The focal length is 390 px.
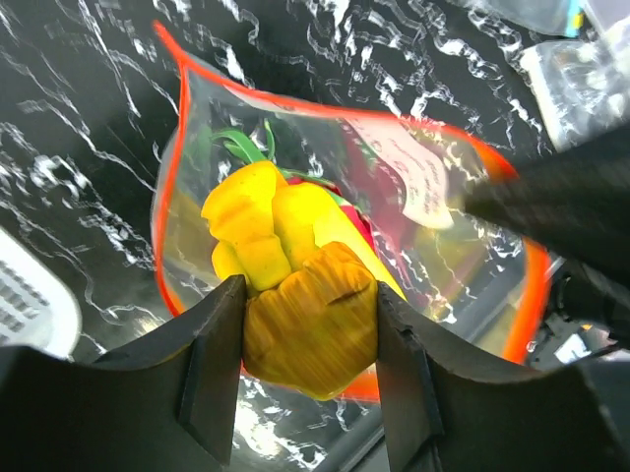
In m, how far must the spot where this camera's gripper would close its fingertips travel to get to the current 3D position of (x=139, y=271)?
0.260

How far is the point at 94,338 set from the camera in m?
0.345

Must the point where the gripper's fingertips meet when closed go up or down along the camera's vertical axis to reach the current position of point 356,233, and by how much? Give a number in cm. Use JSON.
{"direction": "up", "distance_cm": 2.2}

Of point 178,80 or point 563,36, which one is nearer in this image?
point 178,80

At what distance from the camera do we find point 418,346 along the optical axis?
0.271 ft

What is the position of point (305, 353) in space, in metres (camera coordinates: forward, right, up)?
(0.128, -0.004, -0.038)

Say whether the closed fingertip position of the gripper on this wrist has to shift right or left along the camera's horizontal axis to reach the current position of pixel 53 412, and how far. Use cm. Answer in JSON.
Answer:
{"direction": "left", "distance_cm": 2.3}

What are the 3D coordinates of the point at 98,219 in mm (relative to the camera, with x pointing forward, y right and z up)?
(343, -196, 18)

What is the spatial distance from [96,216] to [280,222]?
26.1cm

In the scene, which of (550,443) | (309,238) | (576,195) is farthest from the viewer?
(309,238)

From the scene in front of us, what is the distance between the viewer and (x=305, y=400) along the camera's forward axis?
1.296 feet

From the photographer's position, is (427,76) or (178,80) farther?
(427,76)

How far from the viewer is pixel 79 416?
0.120ft

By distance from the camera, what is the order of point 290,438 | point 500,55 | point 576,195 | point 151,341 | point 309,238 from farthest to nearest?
point 500,55 → point 290,438 → point 309,238 → point 576,195 → point 151,341

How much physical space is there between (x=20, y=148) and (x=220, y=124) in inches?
6.71

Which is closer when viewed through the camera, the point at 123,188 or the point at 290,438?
the point at 123,188

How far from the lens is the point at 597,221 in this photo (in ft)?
0.381

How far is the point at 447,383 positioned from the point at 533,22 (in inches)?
20.60

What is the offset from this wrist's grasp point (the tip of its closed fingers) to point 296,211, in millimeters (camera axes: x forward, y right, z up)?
(10, -6, 31)

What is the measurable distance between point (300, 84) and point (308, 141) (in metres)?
0.060

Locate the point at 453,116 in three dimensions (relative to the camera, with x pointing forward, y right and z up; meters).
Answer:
(0.423, 0.152, 0.137)

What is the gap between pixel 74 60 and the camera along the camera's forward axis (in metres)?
0.334

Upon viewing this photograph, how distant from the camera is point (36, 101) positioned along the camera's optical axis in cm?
32.8

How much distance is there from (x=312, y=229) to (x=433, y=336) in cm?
7.6

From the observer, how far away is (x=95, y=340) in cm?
34.6

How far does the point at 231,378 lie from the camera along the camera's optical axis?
8.5 centimetres

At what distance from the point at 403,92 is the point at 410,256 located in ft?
0.574
